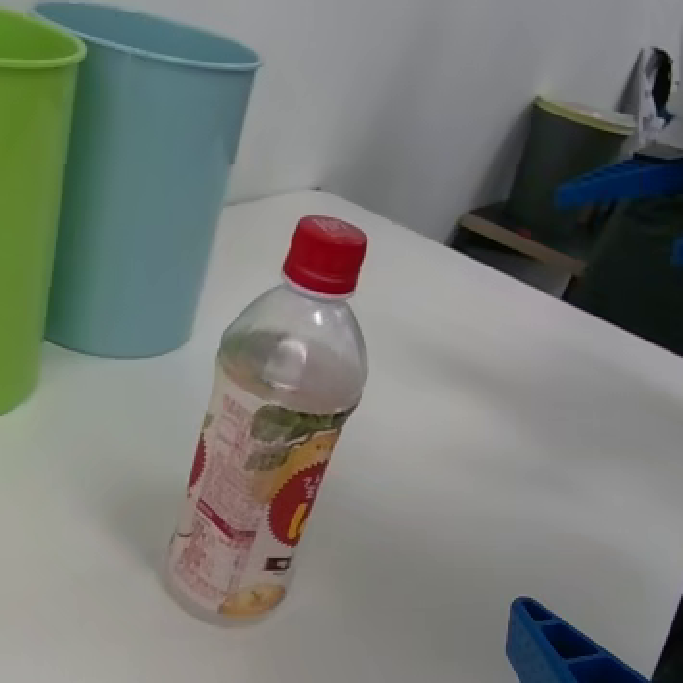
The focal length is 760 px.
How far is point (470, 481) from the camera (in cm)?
55.4
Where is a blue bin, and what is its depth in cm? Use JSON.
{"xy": [143, 179], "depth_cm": 50.3}
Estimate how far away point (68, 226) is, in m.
0.524
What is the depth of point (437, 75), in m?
1.181
